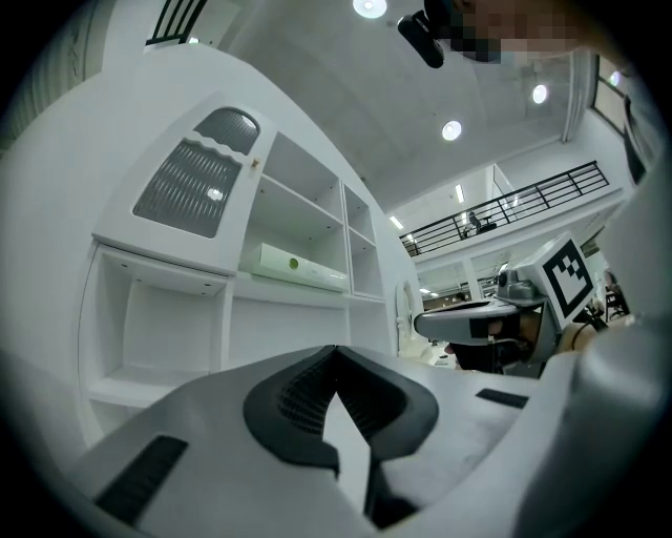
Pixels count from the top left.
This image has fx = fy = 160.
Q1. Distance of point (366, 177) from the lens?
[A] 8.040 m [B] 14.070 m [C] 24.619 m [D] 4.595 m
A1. D

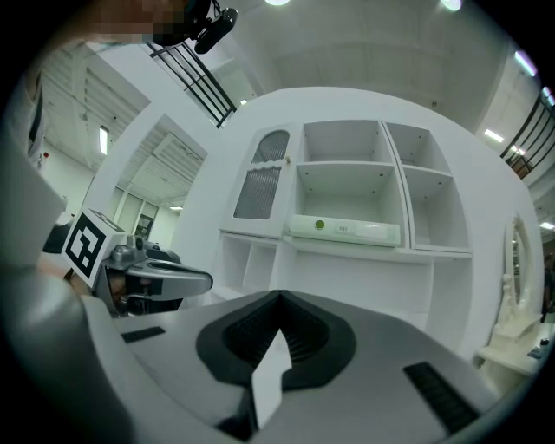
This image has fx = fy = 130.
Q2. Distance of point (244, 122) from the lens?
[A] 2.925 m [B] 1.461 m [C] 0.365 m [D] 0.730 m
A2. B

